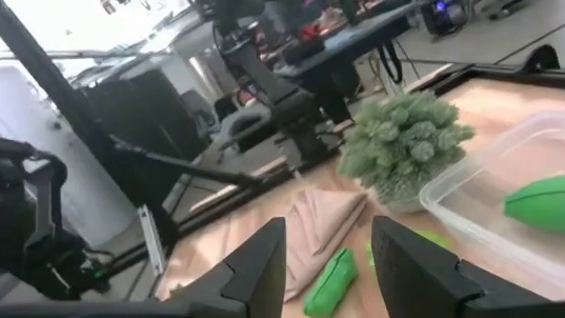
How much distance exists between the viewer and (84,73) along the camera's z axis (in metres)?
4.263

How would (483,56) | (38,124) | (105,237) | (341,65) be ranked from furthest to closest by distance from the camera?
(105,237)
(38,124)
(483,56)
(341,65)

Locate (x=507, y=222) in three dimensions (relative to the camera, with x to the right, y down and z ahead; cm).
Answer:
(22.4, 6.3, 32.6)

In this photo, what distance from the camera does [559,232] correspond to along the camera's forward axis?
0.925ft

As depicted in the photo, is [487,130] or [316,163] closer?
[487,130]

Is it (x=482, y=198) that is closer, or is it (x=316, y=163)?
(x=482, y=198)

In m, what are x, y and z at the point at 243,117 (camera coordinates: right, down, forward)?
(-0.127, -0.136, 1.140)

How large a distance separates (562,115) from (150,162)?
0.675 meters

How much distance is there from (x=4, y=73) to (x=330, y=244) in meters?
4.379

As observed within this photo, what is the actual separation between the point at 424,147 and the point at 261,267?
0.995 ft

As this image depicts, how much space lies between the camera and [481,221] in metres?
0.346

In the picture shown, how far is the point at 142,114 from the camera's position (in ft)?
15.164

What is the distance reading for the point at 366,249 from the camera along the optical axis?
0.406 m

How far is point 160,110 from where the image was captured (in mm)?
4745

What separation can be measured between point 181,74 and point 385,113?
15.378 ft

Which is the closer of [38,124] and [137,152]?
[137,152]

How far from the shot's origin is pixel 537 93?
51.0 centimetres

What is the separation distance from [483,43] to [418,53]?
1.048m

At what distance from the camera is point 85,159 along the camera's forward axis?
3.933 m

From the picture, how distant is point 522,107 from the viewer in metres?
0.494

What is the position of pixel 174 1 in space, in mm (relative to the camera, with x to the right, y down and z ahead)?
(-1361, -1982, 4414)

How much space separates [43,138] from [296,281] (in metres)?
4.218

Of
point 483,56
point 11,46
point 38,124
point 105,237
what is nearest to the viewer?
point 11,46
